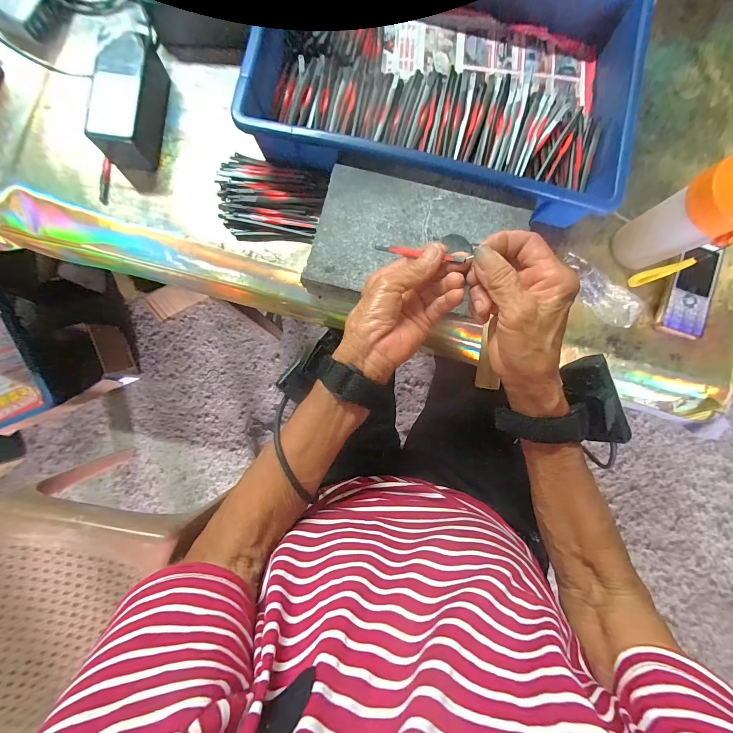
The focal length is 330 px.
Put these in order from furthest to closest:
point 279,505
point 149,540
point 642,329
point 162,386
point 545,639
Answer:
point 162,386 > point 149,540 > point 642,329 > point 279,505 > point 545,639

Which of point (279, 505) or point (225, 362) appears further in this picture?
point (225, 362)

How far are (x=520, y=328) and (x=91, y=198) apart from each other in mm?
492

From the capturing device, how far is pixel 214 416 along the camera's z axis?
90.4 centimetres

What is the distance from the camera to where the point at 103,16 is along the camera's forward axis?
400 millimetres

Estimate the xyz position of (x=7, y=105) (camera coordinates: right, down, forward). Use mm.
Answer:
(-448, -326, 409)

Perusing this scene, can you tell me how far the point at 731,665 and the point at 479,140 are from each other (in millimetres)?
1557

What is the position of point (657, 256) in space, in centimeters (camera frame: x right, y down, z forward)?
(33.5, -12.6, 37.7)

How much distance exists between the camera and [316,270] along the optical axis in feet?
1.142

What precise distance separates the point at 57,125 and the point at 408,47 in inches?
17.65

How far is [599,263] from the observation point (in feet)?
1.400

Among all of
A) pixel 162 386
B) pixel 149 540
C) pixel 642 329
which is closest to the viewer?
pixel 642 329

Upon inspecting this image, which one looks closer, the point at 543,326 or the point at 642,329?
the point at 543,326

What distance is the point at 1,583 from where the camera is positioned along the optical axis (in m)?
0.480

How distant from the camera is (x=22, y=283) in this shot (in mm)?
729

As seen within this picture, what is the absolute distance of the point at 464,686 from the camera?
166mm

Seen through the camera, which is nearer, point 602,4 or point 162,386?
point 602,4

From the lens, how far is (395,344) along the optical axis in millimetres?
253

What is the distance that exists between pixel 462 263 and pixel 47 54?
591 millimetres

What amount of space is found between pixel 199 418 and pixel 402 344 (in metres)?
0.827

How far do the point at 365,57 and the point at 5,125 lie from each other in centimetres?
45.3

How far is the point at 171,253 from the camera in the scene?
15.87 inches

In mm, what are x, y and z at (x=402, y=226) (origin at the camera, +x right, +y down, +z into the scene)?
(39, -153, 357)
